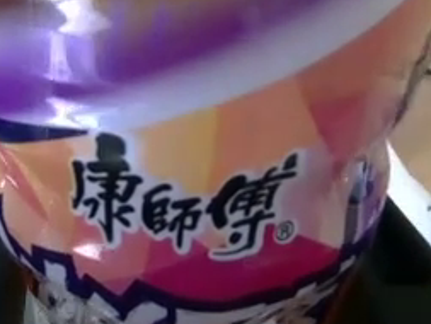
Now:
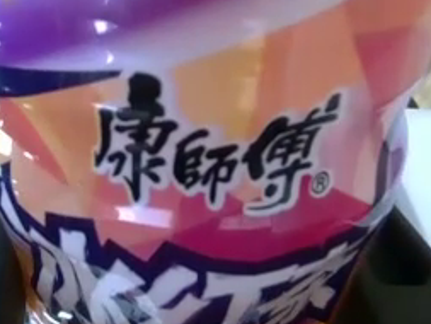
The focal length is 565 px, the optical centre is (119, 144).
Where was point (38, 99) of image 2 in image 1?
moved
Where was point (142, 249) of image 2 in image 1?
moved
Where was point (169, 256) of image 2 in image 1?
moved
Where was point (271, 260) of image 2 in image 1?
on the gripper
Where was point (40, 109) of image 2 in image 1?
moved
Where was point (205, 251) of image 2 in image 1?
moved
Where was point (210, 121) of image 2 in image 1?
moved
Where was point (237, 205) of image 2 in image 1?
moved
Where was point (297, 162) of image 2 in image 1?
moved
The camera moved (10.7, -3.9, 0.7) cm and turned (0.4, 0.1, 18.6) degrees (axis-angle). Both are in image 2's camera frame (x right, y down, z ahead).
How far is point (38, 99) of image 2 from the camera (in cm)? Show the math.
Same point in image 1: it moved, so can't triangulate
Depth by eye ≈ 6.3 cm
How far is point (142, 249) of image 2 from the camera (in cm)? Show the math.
Same point in image 1: it moved, so can't triangulate
Depth by eye ≈ 6.9 cm
